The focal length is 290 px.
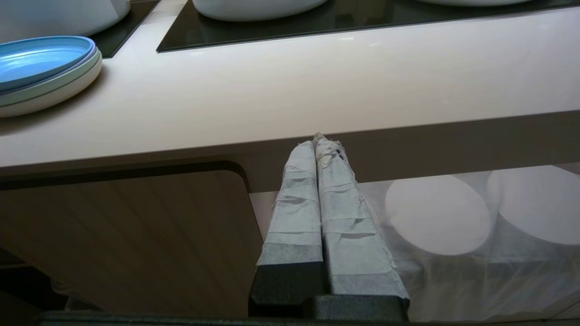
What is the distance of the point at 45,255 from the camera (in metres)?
0.427

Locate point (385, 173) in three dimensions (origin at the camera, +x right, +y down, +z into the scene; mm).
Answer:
(115, 12, 357)

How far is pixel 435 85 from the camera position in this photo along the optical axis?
13.96 inches

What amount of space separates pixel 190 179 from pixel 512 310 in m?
0.880

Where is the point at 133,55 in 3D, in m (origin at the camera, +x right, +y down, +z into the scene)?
(-0.278, -0.190, 0.495)

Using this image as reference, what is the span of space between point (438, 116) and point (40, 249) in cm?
56.9

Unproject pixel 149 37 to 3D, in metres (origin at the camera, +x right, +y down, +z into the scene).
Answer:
(-0.276, -0.244, 0.547)

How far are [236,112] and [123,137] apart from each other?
5.09 inches

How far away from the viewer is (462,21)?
483mm

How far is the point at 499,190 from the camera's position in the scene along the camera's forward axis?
72.4 cm

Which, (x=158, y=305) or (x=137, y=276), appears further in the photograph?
(x=158, y=305)

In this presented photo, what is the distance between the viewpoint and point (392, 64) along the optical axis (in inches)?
15.62

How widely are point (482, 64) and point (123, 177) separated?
47.7cm

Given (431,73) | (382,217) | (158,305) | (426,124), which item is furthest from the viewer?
(382,217)

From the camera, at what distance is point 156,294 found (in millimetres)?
537

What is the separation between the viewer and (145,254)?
436 millimetres

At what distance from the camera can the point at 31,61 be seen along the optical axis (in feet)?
1.506

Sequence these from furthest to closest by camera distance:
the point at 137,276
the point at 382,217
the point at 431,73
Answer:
the point at 382,217 → the point at 137,276 → the point at 431,73

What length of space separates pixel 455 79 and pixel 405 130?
124 mm

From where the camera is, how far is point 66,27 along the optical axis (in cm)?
53.4

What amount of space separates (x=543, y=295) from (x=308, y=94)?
0.799 meters

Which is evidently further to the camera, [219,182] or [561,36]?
[561,36]

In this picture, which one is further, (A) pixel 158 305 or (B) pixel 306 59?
(A) pixel 158 305
